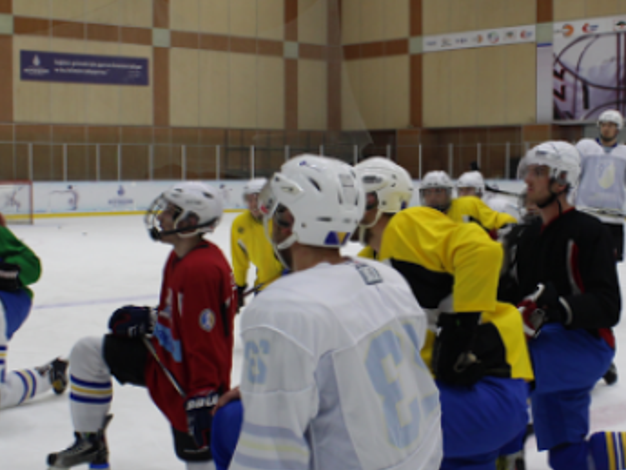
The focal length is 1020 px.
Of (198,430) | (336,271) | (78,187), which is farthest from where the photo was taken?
(78,187)

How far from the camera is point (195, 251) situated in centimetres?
381

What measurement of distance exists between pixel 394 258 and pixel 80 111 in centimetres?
2213

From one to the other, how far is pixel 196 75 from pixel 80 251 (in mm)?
13681

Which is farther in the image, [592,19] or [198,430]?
[592,19]

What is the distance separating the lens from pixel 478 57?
25.6 meters

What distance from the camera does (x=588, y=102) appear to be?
915 inches

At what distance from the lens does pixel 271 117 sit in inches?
1073

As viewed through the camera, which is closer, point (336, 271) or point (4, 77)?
point (336, 271)

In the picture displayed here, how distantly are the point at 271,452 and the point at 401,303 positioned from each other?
423 millimetres

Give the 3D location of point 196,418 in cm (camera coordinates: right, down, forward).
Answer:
(-41, 65, 365)

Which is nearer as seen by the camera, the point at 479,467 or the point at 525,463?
the point at 479,467

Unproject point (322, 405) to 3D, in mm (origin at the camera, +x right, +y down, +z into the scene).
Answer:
(19, 341, 2045)

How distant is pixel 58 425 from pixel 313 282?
3070mm

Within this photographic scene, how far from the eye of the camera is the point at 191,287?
3689 mm

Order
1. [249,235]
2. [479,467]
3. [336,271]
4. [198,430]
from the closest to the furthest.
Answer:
[336,271]
[479,467]
[198,430]
[249,235]

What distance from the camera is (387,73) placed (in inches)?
1092

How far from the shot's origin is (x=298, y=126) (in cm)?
2777

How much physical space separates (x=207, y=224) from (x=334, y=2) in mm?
22484

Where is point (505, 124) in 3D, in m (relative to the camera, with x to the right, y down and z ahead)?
(4.77, -2.75, 25.10)

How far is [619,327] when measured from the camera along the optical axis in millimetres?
7153

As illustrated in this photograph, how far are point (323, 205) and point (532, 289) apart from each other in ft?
6.38

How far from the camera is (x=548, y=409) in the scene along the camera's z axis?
3.64 metres
